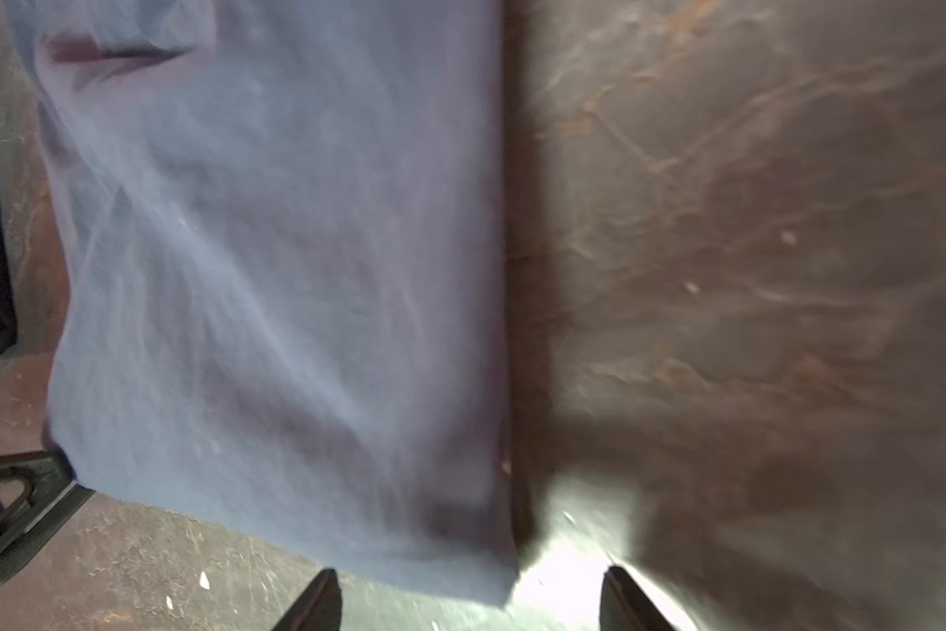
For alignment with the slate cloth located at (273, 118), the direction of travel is left.
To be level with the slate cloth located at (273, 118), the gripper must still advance 6.9 cm.
